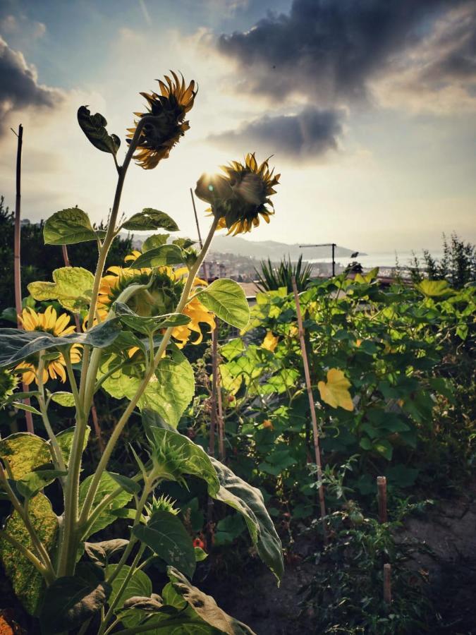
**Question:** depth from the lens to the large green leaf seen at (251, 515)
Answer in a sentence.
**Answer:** In this image, the depth of the large green leaf seen at (251, 515) is roughly 4.3 ft.

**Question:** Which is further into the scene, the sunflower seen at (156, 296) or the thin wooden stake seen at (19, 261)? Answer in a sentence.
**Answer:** Comparing how far the sunflower seen at (156, 296) and the thin wooden stake seen at (19, 261) are from the camera, the farther is the thin wooden stake.

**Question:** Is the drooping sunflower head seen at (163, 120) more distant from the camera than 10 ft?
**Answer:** No.

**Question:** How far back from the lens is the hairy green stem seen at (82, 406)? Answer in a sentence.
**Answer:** The hairy green stem seen at (82, 406) appears at a camera distance of 4.3 ft.

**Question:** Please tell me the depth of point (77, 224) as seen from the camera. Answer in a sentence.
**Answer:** From the viewpoint of this photo, point (77, 224) is 4.5 ft away.

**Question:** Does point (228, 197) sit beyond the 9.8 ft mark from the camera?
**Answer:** No.

